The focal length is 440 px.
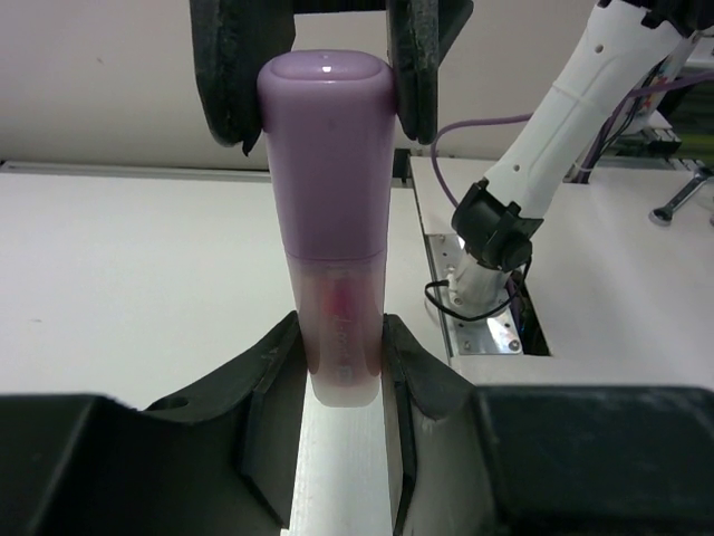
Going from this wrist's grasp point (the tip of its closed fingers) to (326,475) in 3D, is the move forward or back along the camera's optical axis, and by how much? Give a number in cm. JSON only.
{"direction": "forward", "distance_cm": 27.2}

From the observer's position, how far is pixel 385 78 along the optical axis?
0.272 ft

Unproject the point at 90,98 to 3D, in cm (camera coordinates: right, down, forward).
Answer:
(-41.2, -26.8, 66.0)

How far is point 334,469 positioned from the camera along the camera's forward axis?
0.425 meters

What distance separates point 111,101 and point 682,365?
35.00 inches

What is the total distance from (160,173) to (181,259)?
21.1 centimetres

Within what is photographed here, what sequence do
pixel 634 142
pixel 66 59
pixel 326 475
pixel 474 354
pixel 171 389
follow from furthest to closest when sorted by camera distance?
pixel 634 142 → pixel 66 59 → pixel 474 354 → pixel 171 389 → pixel 326 475

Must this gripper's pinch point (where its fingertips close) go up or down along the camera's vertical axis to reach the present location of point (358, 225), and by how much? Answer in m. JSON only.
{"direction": "up", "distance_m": 0.027}

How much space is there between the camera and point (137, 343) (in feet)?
1.620

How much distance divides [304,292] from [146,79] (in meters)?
0.677

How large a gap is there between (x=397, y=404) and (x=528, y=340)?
521 mm

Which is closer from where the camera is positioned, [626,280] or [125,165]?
[626,280]

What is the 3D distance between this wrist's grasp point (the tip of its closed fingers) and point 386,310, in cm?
41.7

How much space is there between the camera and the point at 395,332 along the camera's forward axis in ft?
0.402

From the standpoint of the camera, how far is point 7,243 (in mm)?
569

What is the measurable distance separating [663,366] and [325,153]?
616 mm

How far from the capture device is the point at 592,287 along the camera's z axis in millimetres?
624

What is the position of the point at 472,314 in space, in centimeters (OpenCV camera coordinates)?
(14.2, 5.1, 55.2)

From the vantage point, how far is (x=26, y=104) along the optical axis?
664mm

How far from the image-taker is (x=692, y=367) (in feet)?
1.794

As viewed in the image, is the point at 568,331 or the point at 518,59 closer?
the point at 568,331

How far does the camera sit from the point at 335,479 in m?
0.419

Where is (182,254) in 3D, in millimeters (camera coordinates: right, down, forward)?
(-241, -27, 589)

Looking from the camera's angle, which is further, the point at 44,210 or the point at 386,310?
the point at 44,210

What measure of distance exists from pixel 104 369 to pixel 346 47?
0.531 metres

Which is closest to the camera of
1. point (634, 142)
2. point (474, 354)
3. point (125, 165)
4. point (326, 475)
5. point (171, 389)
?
point (326, 475)

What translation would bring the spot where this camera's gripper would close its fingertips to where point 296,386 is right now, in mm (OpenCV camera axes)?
(-12, 15, -28)
